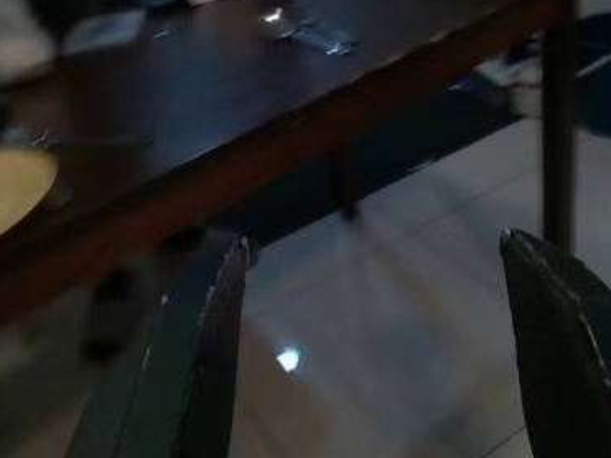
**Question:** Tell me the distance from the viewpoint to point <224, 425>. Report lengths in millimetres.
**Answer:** 90 mm

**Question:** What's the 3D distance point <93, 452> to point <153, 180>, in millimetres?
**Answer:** 529 mm

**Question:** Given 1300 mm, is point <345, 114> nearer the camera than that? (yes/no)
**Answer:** Yes

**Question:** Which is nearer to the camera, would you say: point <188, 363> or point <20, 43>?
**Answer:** Point <188, 363>

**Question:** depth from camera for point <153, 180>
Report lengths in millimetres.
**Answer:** 583 mm

